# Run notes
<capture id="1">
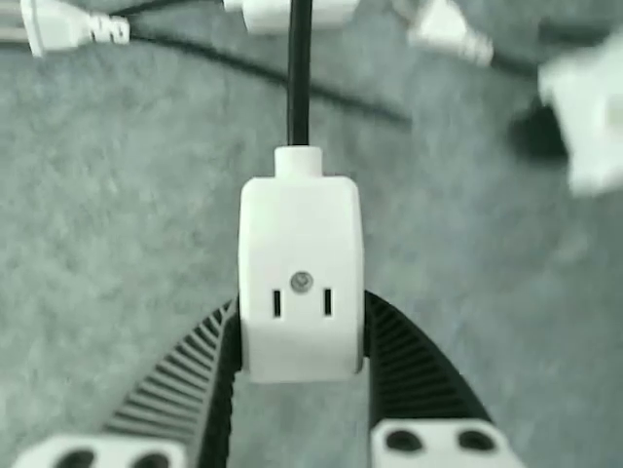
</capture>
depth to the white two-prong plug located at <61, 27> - 17.5cm
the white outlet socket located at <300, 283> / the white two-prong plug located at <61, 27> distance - 15.0cm
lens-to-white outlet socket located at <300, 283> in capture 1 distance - 10.7cm
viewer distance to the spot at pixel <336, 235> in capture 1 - 10.7cm
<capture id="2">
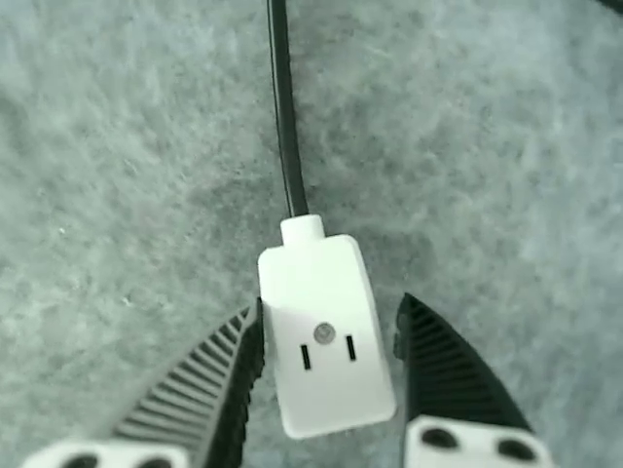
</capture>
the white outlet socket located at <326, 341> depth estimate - 10.9cm
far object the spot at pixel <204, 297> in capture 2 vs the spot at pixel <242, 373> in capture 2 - the spot at pixel <204, 297> in capture 2
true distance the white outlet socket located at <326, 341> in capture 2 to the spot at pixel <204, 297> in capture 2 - 4.3cm
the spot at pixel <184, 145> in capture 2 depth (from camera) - 13.0cm
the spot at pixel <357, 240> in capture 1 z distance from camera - 10.8cm
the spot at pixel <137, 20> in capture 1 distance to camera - 19.4cm
